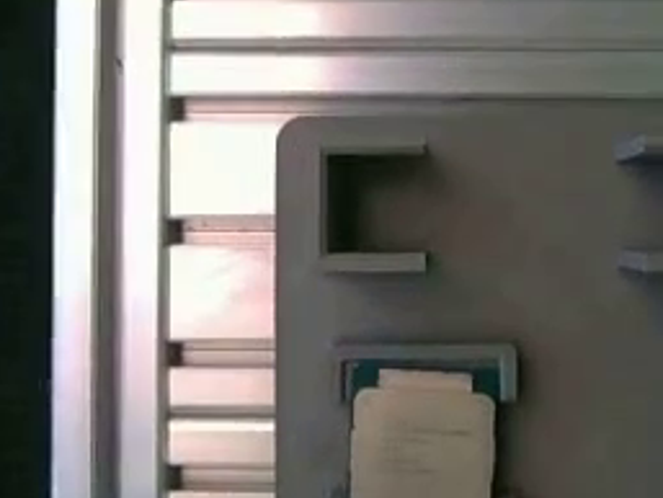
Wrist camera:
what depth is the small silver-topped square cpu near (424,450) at 31.0 cm.
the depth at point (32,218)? 118.6 cm.
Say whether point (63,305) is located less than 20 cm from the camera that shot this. Nope.
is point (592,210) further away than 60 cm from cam Nope.
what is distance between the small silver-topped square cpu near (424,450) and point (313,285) 6.2 cm.
